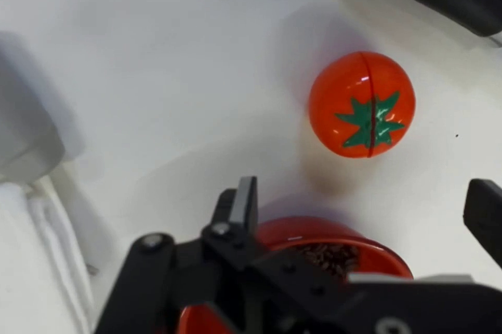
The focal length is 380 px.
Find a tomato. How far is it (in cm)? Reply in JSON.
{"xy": [362, 94], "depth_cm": 19.2}
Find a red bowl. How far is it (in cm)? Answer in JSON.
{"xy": [286, 232], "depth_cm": 23.6}
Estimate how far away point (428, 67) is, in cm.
23.8
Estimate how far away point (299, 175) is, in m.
0.265
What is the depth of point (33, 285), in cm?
22.3
